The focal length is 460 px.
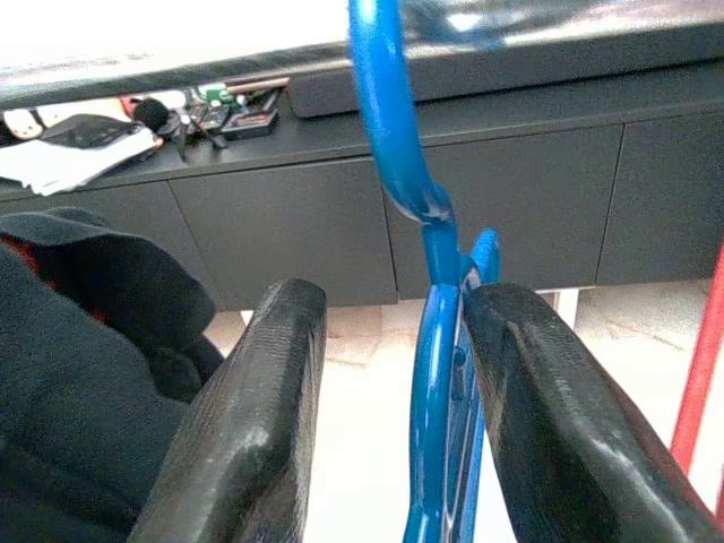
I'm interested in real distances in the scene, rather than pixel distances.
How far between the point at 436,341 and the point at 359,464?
900 millimetres

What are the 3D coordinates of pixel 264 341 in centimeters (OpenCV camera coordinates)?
(-1.6, 1.1, 7.0)

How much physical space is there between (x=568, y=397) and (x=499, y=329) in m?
0.020

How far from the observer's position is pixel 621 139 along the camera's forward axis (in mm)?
700

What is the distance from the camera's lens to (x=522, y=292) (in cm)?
8.8

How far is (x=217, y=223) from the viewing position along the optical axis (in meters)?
0.864

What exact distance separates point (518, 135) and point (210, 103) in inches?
27.76

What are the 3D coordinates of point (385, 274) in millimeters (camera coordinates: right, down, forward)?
(33, 6, 899)

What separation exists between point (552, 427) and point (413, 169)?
0.135ft

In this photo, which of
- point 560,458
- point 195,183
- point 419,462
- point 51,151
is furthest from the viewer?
point 51,151

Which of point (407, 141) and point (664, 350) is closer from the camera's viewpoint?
point (407, 141)

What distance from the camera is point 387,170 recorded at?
2.76 inches

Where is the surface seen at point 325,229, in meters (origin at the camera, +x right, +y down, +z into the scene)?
(-0.079, -0.078, 0.848)

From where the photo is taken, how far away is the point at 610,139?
700mm

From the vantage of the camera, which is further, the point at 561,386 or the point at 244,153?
the point at 244,153

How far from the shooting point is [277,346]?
0.224 feet

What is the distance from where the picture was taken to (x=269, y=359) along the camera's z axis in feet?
0.216

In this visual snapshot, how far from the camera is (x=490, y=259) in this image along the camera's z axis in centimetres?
13.3

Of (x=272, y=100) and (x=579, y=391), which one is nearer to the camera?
(x=579, y=391)

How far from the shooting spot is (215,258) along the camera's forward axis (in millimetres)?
914

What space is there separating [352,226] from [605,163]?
0.429 metres

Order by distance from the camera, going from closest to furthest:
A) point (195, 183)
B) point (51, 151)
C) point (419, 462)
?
point (419, 462)
point (195, 183)
point (51, 151)
